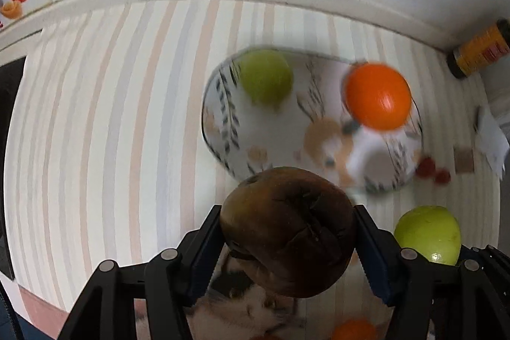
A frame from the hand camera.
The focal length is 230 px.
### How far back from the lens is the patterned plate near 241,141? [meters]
Approximately 0.236m.

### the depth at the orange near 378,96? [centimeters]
It's 21.7cm away.

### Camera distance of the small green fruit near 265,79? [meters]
Roughly 0.207m.

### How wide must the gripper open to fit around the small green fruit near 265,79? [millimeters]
Around 53mm across.

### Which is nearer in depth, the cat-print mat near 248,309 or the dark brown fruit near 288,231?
The dark brown fruit is nearer.

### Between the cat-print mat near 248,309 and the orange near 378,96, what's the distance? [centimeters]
About 27.2cm apart.

